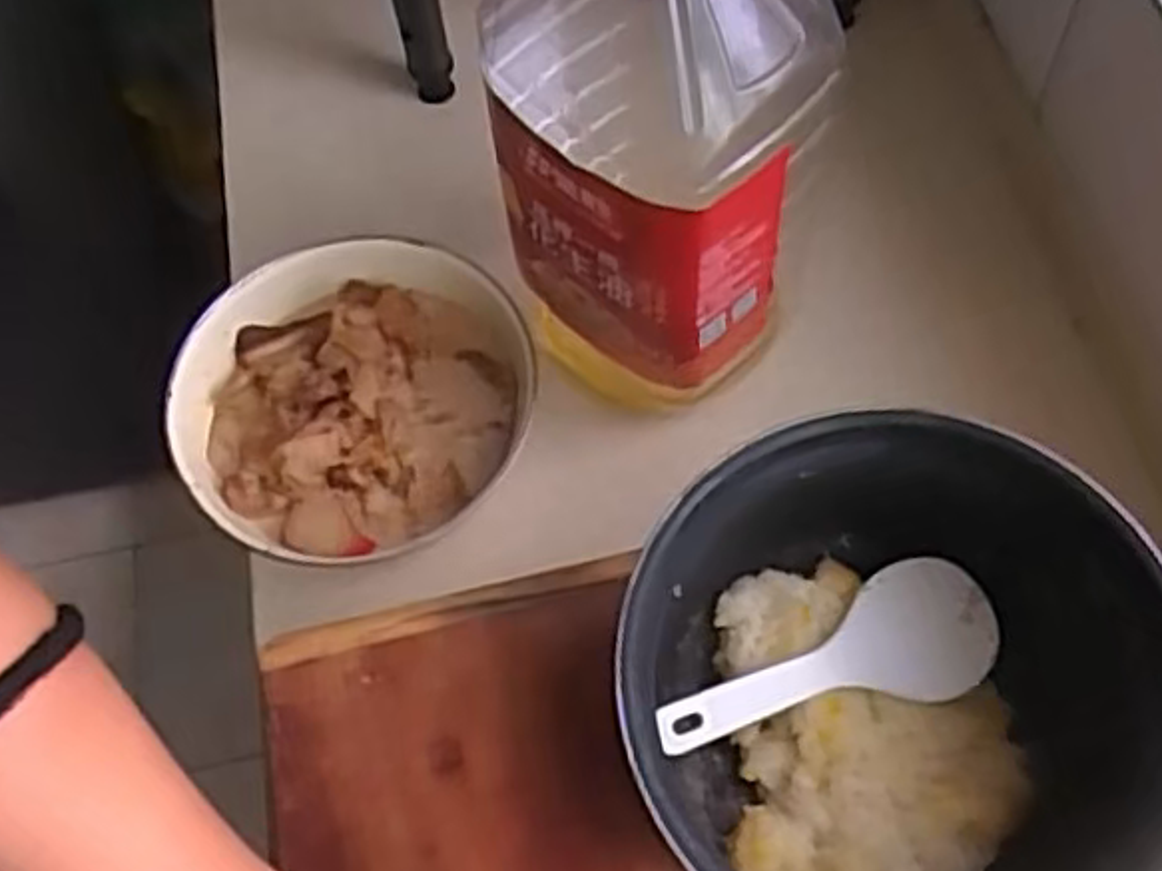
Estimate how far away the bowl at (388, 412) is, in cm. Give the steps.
Edge pixels: (164, 401), (533, 401)
True size: about 21.1 cm
Size in the image = 533 - 164 = 369 px
Focal length: about 1180 px
Depth = focal length * true size / size in the image = 1180 * 21.1 / 369 = 67.5 cm
